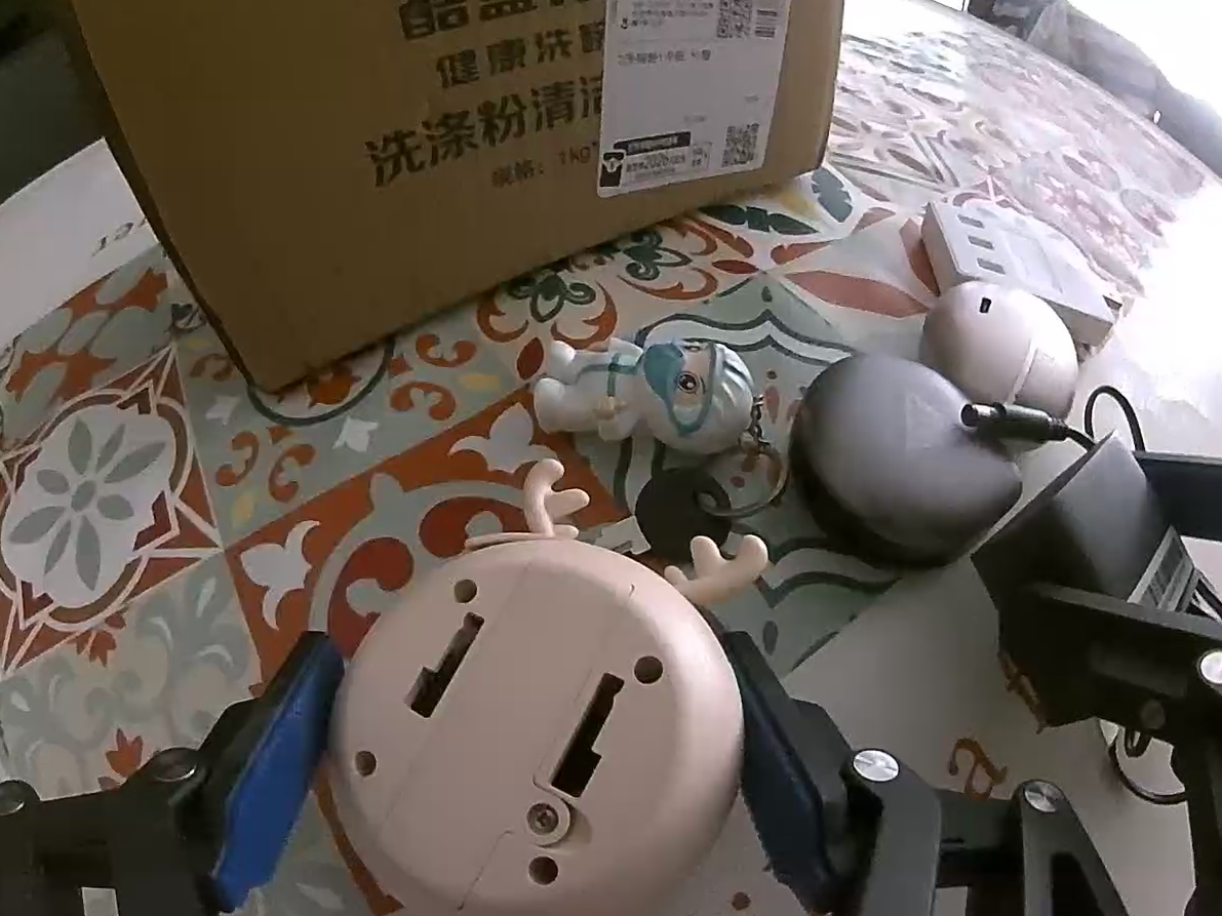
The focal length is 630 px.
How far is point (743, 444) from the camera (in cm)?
15.5
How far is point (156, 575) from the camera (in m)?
0.153
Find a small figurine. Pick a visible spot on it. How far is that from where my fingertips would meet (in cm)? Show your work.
Where the fingertips would meet: pixel (522, 644), depth ≈ 13.1 cm
Small figurine: pixel (686, 391), depth ≈ 13.7 cm
Forward = object depth − fingertip depth = 13.7 − 13.1 = 0.6 cm
Right of the fingertips ≈ 3.7 cm
Down from the fingertips ≈ -5.5 cm
Straight-line distance = √(forward² + right² + down²) = √(0.6² + 3.7² + (-5.5)²) = 6.7 cm
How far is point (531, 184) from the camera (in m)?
0.164
